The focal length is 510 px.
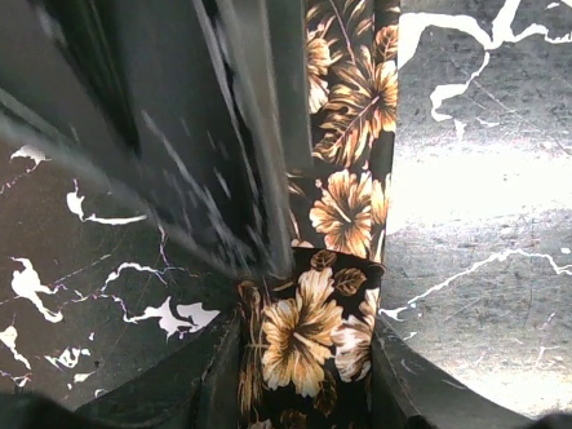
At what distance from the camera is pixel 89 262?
6.23 inches

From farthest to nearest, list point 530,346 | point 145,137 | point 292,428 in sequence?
1. point 530,346
2. point 292,428
3. point 145,137

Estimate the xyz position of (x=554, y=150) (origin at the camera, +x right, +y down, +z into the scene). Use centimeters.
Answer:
(8.0, -1.9, 14.6)

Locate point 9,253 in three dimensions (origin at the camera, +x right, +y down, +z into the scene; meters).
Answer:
(-0.086, 0.013, 0.161)

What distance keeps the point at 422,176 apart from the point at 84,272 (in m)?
0.108

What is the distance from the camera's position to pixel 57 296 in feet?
0.522

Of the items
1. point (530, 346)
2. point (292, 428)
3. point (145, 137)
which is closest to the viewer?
point (145, 137)

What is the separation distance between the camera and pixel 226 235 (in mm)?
94

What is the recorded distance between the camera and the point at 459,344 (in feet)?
0.486

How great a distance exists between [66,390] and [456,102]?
0.150 meters

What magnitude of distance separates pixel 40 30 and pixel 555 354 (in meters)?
0.153

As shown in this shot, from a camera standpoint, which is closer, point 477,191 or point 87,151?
point 87,151

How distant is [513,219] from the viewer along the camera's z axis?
0.147m

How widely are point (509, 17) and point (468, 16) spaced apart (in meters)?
0.012

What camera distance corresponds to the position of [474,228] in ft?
0.486

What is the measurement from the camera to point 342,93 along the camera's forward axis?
145 mm

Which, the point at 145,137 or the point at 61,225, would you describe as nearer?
the point at 145,137

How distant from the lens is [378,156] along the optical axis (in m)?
0.144

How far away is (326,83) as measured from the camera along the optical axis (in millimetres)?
144

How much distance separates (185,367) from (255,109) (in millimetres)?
51

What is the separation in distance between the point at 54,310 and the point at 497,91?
0.495 feet

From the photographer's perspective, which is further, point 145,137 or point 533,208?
point 533,208

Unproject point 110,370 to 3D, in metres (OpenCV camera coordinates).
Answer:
(-0.055, 0.049, 0.158)
